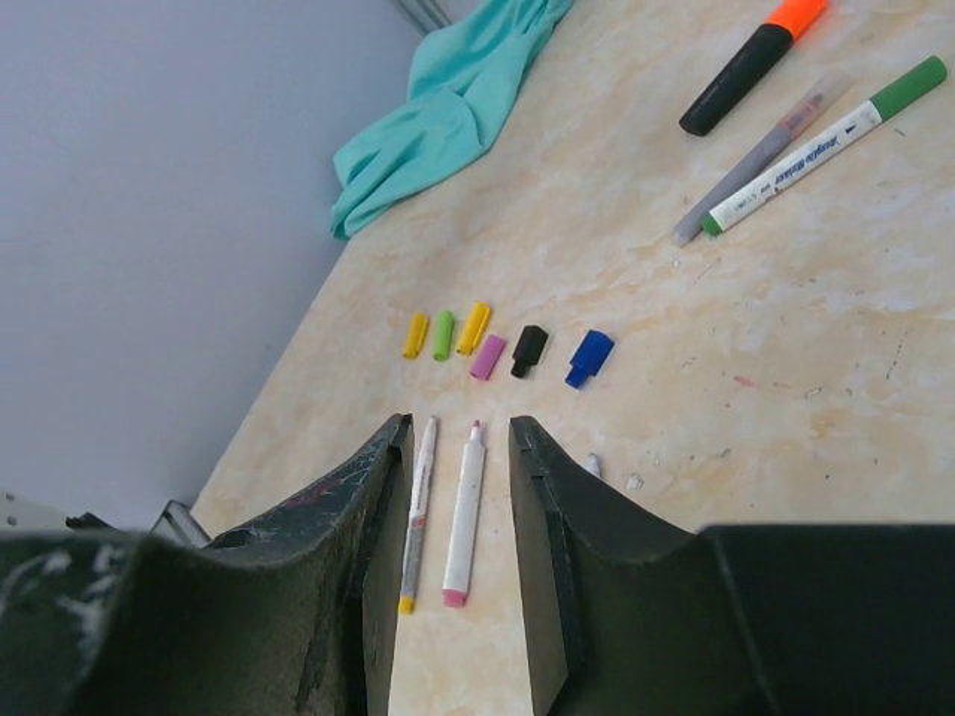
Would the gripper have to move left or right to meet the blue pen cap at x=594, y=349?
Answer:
right
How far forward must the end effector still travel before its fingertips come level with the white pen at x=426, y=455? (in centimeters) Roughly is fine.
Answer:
12 centimeters
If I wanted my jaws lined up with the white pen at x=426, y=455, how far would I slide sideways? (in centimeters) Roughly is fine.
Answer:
left 3 centimeters
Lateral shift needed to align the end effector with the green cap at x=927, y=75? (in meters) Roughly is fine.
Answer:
right 0.21 meters
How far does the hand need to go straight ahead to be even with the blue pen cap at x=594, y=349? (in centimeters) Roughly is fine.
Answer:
13 centimeters
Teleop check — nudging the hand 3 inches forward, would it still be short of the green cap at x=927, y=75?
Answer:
yes
